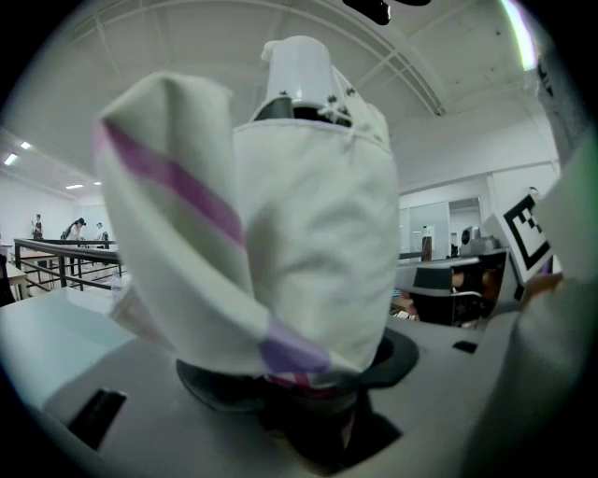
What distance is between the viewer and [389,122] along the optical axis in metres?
2.613

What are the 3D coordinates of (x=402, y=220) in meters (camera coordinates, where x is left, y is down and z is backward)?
(-3.531, -0.631, -4.211)

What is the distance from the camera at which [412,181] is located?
7.780 feet

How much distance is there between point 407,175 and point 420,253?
1.739 meters

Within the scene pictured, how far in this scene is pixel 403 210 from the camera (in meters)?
4.177

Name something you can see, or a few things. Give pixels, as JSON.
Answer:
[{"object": "folded white umbrella", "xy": [308, 215]}]

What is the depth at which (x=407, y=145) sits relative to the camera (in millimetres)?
2313

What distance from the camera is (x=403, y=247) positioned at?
13.759ft

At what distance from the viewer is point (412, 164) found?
7.541 ft

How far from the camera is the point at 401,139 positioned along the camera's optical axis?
2.427m

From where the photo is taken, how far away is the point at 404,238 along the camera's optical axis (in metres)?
4.160

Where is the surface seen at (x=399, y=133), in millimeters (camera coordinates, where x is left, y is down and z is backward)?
(-2352, -2507, -2436)
